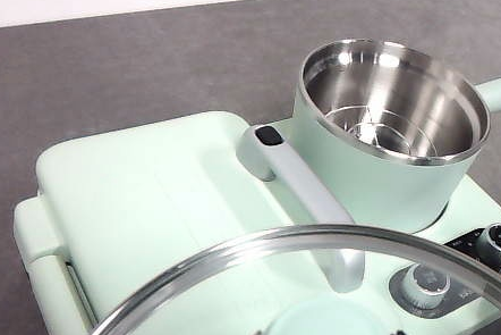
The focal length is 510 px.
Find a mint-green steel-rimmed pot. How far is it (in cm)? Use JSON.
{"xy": [391, 125], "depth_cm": 47.5}
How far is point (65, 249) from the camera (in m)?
0.33
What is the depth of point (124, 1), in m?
0.66
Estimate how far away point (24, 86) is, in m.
0.54
